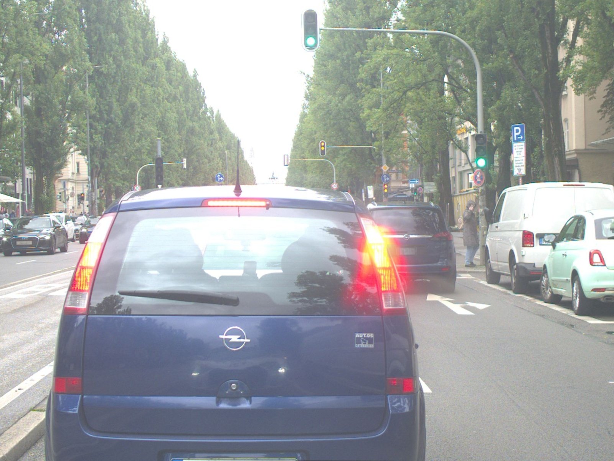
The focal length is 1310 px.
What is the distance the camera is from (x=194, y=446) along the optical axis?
17.5ft

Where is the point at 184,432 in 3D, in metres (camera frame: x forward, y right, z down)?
(5.27, -0.49, 0.80)

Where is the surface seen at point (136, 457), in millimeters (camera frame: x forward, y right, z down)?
(5303, -689, 909)

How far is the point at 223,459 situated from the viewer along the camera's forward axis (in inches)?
207

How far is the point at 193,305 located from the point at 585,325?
1279cm

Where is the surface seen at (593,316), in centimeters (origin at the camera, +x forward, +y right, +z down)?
(1846, 400, 120)

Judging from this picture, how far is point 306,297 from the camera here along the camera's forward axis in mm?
5913

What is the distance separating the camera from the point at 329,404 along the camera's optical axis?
5336 millimetres

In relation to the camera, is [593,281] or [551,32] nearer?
[593,281]

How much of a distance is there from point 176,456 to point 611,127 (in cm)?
6926

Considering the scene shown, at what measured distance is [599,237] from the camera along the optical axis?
61.0ft

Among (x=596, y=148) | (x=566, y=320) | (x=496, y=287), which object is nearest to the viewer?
(x=566, y=320)

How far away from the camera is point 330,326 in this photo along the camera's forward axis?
5.35m

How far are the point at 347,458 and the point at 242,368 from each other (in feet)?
1.82

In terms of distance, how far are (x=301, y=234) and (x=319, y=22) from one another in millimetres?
26974

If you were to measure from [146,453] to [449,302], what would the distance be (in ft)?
53.3

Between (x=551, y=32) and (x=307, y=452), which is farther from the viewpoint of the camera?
(x=551, y=32)

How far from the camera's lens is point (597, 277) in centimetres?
1822

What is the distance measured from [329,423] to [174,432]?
627mm

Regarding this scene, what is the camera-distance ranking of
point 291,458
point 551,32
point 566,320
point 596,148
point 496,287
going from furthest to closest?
point 596,148 > point 551,32 > point 496,287 > point 566,320 > point 291,458

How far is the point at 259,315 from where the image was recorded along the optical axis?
5.35 meters

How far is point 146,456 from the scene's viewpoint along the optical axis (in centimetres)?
531
